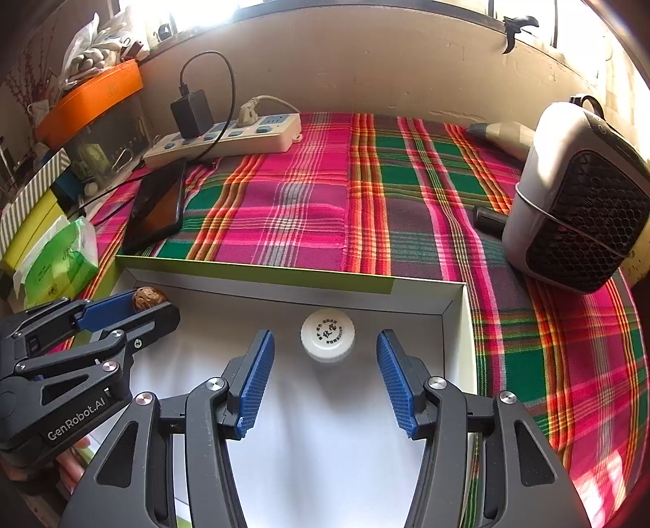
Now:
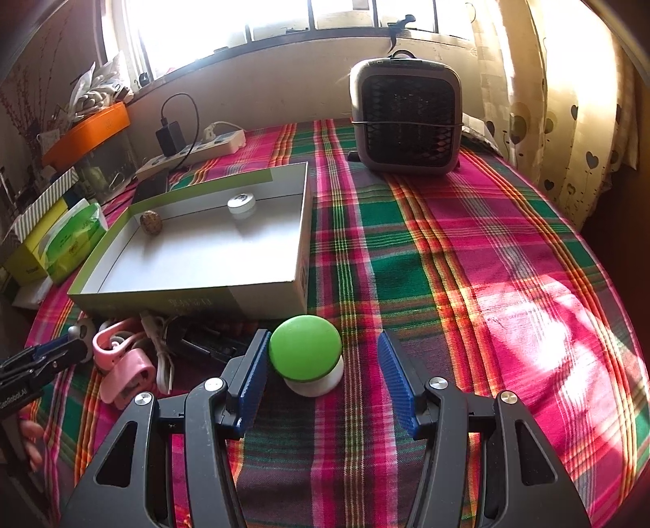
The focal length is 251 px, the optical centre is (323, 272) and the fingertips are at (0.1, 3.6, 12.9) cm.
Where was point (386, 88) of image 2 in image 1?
[593, 175]
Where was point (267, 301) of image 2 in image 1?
out of view
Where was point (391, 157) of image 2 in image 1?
[552, 271]
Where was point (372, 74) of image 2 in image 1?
[587, 143]
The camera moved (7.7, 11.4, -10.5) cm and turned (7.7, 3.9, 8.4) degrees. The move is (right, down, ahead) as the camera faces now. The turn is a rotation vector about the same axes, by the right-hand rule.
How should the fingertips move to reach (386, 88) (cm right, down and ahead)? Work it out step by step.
Match in image 1: (593, 175)
Lens distortion: too large to triangulate
Depth by eye ~ 18.6 cm
Right of the camera ~ 6.0 cm
Down from the camera ~ -17.6 cm
From the fingertips = (right, down, depth) - fingertips = (6.0, -17.6, 18.6) - (0.1, 3.6, 12.9) = (5.9, -21.2, 5.7) cm
Would the fingertips close on that exact spot? no
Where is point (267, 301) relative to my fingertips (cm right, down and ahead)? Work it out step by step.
Match in image 1: out of view, so can't triangulate
Depth by eye ~ 13.6 cm
Right of the camera = (x - centre x) * depth / focal length = (267 - 323) * 13.6 / 251 = -3.0 cm
Down from the camera = (y - centre y) * depth / focal length = (301 - 272) * 13.6 / 251 = 1.6 cm
From the fingertips = (right, down, depth) - fingertips = (-3.0, 1.6, 13.6) - (0.1, 3.6, 12.9) = (-3.1, -2.0, 0.7) cm
Would the fingertips close on that exact spot? maybe
